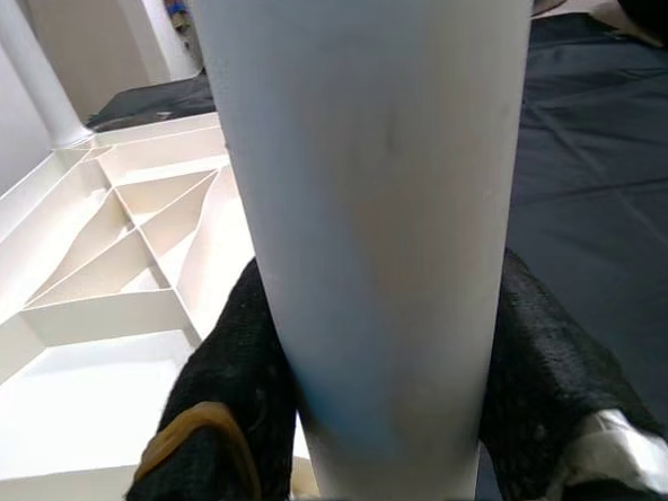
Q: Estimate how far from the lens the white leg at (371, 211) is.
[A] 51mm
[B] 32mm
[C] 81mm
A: [A]
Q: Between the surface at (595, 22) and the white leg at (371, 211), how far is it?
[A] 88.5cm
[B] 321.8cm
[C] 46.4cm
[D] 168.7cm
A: [A]
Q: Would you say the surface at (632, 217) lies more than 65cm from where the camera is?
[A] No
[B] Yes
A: [A]
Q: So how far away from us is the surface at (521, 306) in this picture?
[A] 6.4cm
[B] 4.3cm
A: [A]
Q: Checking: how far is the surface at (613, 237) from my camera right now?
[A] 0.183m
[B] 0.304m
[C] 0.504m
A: [B]
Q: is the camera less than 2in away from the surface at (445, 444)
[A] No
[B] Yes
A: [A]
